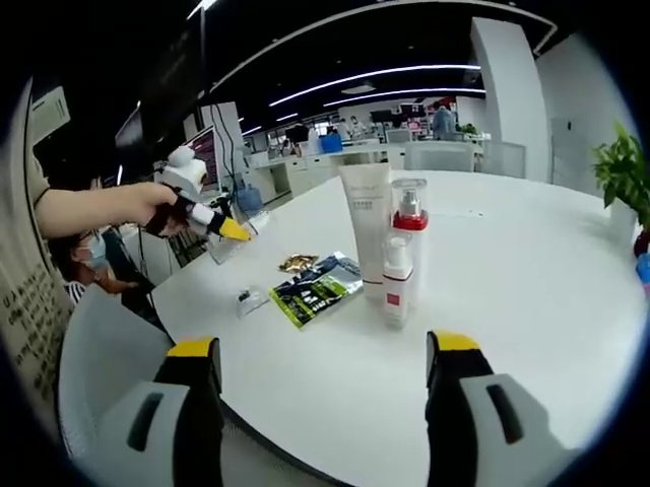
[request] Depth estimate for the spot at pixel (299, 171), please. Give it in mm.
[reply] 2980 millimeters
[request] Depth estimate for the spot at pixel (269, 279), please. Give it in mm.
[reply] 398 millimeters
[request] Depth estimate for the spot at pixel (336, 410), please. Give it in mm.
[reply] 165 millimeters
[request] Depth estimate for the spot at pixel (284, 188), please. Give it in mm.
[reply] 4027 millimeters
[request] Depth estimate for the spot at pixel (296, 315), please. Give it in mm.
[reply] 298 millimeters
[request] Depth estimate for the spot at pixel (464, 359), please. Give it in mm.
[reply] 67 millimeters
